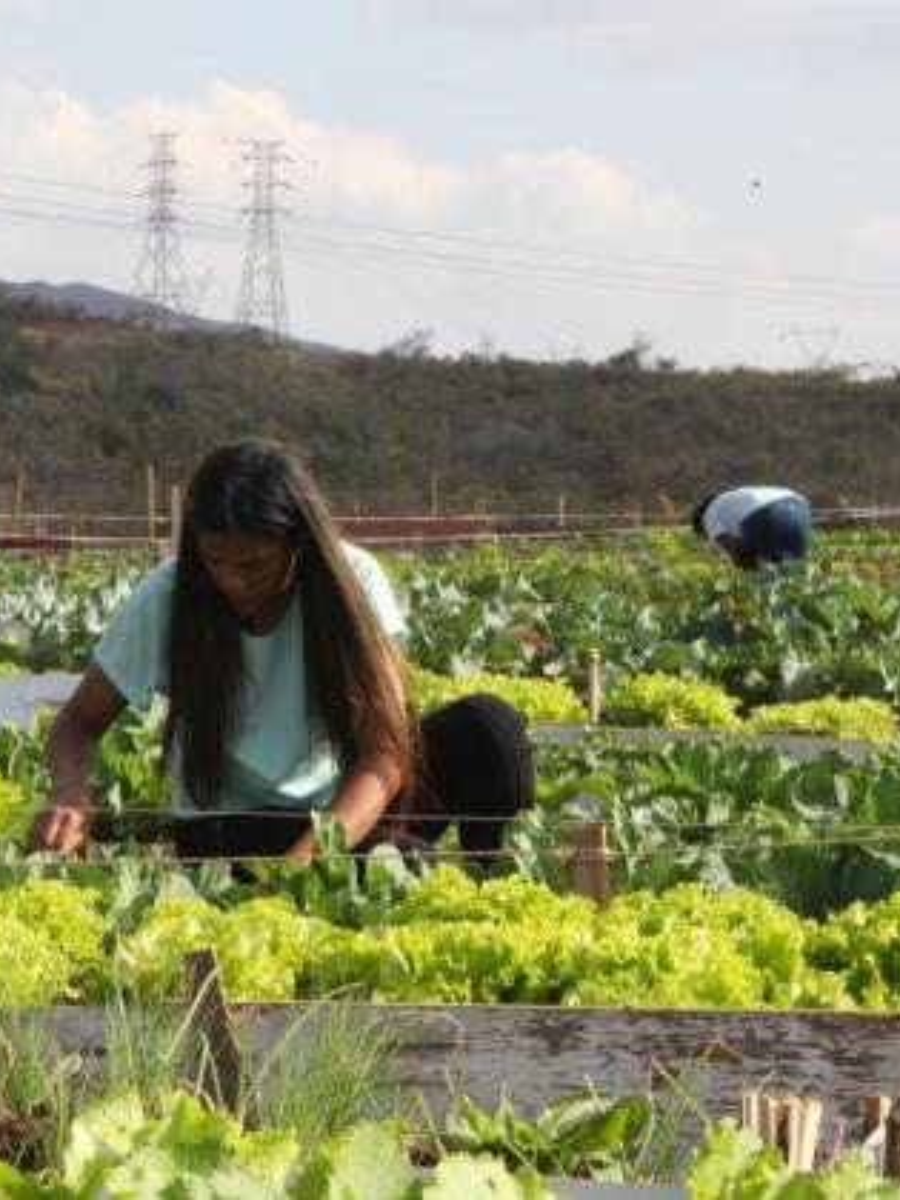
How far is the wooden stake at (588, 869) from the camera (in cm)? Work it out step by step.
Opposite edges: (597, 820), (597, 906)
True span ~ 17.4 cm
Apparent span = 906 - 820 = 86 px
Focal length ~ 2800 px
Depth = focal length * true span / apparent span = 2800 * 17.4 / 86 = 566.5 cm
